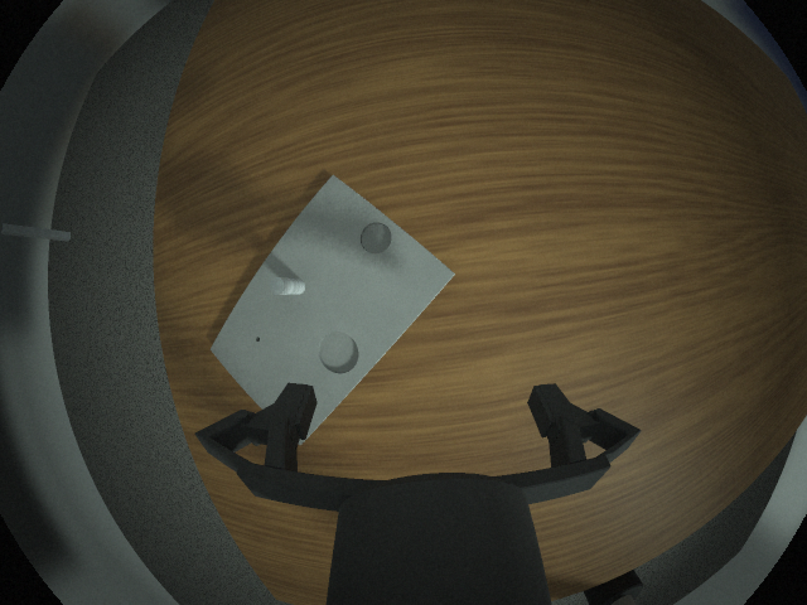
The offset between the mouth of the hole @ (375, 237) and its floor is 0.4 centimetres.
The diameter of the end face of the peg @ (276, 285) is 1.1 centimetres.
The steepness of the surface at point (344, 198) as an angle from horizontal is 0°.
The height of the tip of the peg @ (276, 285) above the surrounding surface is 3.0 centimetres.
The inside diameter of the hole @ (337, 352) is 3.0 centimetres.
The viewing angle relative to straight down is 6°.
